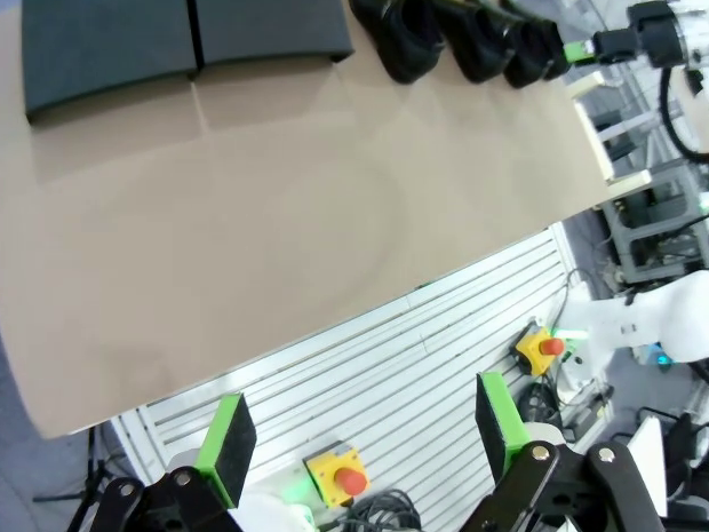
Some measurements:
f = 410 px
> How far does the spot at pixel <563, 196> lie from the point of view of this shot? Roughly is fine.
31 inches.
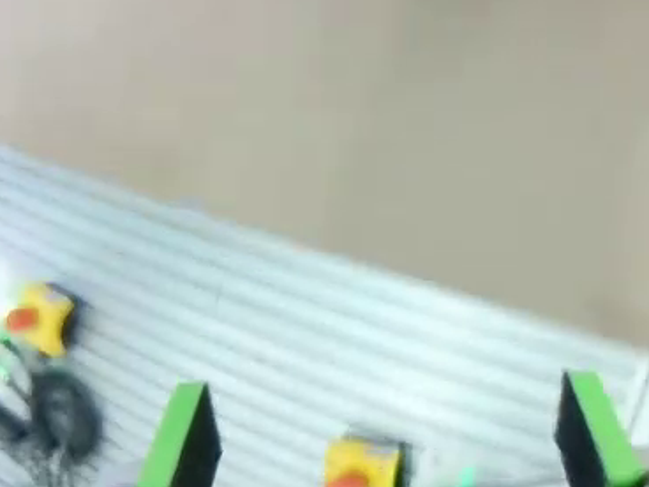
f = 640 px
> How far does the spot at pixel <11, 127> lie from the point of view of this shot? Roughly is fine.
28 inches.
